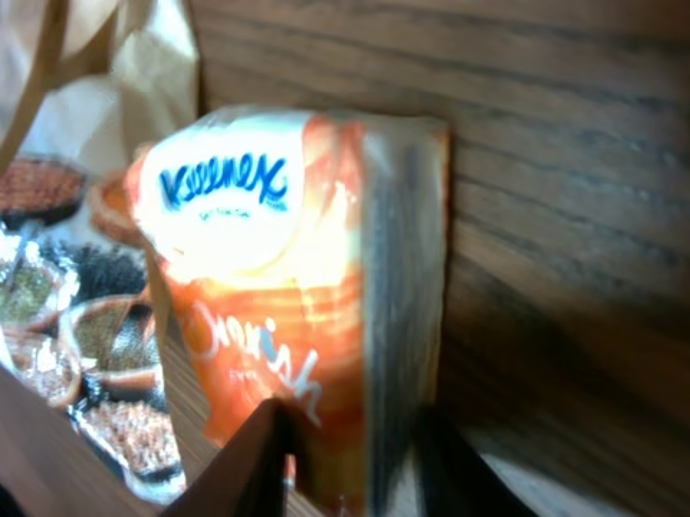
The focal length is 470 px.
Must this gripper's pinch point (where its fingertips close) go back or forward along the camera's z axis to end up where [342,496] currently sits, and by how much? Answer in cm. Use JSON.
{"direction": "back", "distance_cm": 1.8}

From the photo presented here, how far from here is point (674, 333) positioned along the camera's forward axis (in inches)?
2.63

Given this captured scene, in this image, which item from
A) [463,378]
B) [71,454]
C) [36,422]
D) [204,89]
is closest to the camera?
[463,378]

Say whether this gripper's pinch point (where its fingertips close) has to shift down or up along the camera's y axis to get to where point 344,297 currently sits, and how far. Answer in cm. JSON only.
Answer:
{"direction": "up", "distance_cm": 2.9}

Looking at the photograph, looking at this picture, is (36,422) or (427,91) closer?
(427,91)

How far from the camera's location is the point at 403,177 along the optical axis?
6.7 cm

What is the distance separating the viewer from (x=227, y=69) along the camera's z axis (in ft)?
0.353

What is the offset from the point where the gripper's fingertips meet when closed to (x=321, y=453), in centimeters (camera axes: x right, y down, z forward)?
(-0.8, -0.3, -1.9)

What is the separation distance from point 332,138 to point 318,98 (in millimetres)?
37

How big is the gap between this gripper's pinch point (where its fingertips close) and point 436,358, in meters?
0.021

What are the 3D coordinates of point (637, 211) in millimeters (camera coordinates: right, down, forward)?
(43, -7, 66)

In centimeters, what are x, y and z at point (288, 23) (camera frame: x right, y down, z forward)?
(-1.1, -4.8, 9.4)

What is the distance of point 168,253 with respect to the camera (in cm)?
8.3

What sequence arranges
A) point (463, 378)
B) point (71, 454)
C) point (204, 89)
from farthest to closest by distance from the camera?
point (71, 454) > point (204, 89) > point (463, 378)

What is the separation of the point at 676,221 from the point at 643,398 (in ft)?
0.095

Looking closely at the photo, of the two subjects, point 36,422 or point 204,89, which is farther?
point 36,422

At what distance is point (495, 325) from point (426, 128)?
0.037 m

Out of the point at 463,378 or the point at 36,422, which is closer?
the point at 463,378

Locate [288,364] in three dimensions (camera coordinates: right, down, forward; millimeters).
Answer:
(-9, 17, 75)

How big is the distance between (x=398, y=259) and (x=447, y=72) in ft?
0.111

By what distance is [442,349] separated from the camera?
9.2 centimetres

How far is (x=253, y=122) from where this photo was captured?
6.9 cm

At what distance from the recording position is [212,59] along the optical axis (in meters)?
0.110

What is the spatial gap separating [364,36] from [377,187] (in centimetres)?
3.8

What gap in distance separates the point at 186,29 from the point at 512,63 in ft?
0.251

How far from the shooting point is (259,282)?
7.4 centimetres

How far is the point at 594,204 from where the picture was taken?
6.9 centimetres
